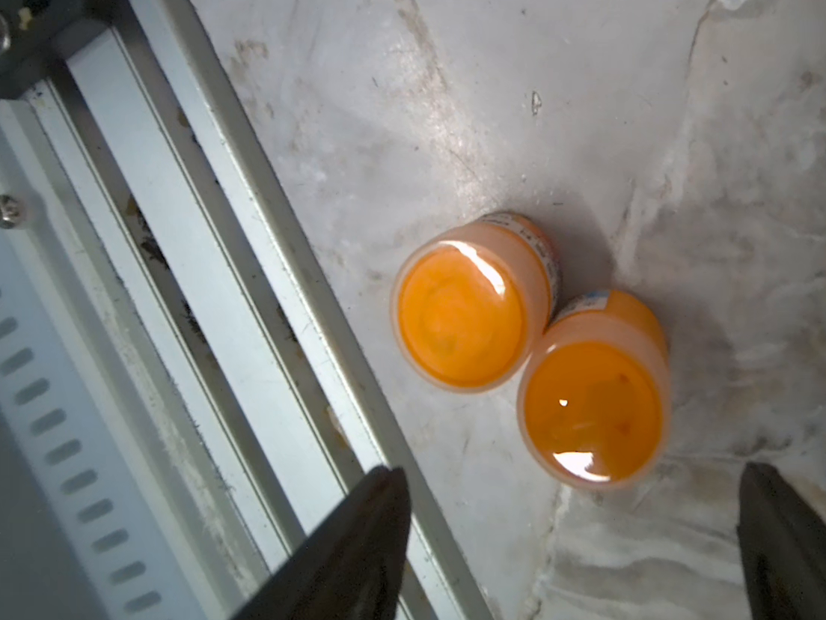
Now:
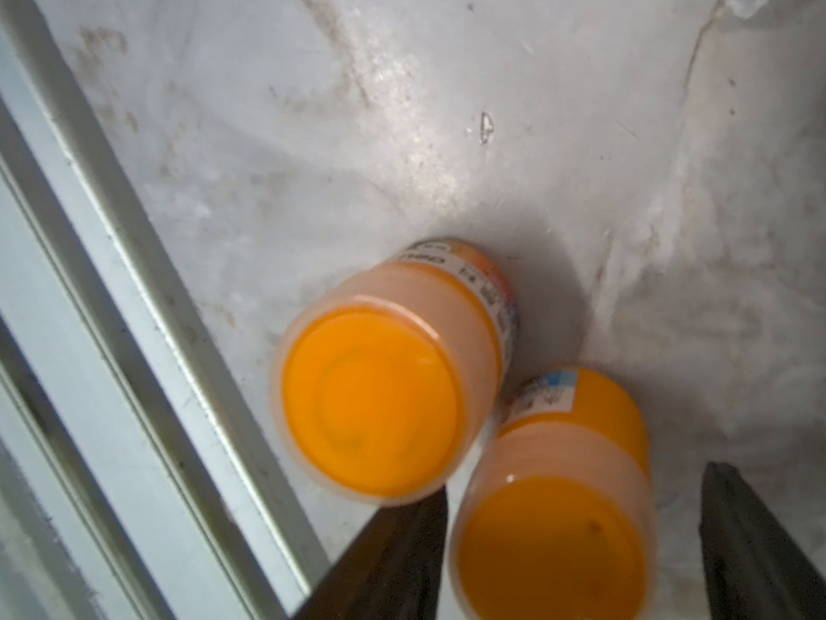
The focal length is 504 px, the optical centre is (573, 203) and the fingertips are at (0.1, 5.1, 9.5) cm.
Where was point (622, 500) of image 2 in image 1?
[645, 362]
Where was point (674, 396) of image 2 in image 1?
[687, 311]
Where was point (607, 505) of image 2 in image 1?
[633, 363]
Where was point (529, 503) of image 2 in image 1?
[574, 362]
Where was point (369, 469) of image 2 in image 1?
[457, 367]
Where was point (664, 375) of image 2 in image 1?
[678, 294]
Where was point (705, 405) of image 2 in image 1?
[712, 318]
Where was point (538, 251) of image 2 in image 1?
[577, 198]
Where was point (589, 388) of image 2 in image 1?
[619, 299]
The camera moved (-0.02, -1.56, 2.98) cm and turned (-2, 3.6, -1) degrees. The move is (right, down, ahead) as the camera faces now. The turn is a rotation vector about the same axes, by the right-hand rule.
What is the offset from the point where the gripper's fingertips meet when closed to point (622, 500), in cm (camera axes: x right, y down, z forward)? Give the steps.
Same point in image 1: (645, 362)
Lens distortion: small
Without the rotation = (645, 362) rotated by (2, -3.6, 1) degrees = (610, 343)
Shift in y = 343 - 500 = -157 px
Pixels from centre = 343 - 203 = 140 px
Depth = (focal length * move down - pixels from centre * move ahead) / shift = (504 * (-1.56) - 140 * 2.98) / (-157) = (-786.24 - 417.2) / (-157) = -1203.44 / (-157) = 7.7 cm
Right of the camera ≈ 0.7 cm
Down from the camera ≈ 4.2 cm
From the fingertips = (right, down, depth) - fingertips = (0.7, 4.2, 7.7) - (0.1, 5.1, 9.5) = (0.6, -0.9, -1.8) cm
Would the fingertips close on that exact spot? maybe
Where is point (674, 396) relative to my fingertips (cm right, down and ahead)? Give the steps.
Same point in image 1: (687, 311)
Lens distortion: small
Without the rotation = (687, 311) rotated by (2, -3.6, 1) degrees = (652, 293)
Shift in y = 293 - 396 = -103 px
Pixels from centre = 293 - 203 = 90 px
Depth = (focal length * move down - pixels from centre * move ahead) / shift = (504 * (-1.56) - 90 * 2.98) / (-103) = (-786.24 - 268.2) / (-103) = -1054.44 / (-103) = 10.2 cm
Right of the camera ≈ 2.0 cm
Down from the camera ≈ 3.6 cm
From the fingertips = (right, down, depth) - fingertips = (2.0, 3.6, 10.2) - (0.1, 5.1, 9.5) = (1.9, -1.5, 0.7) cm
Would the fingertips close on that exact spot? maybe
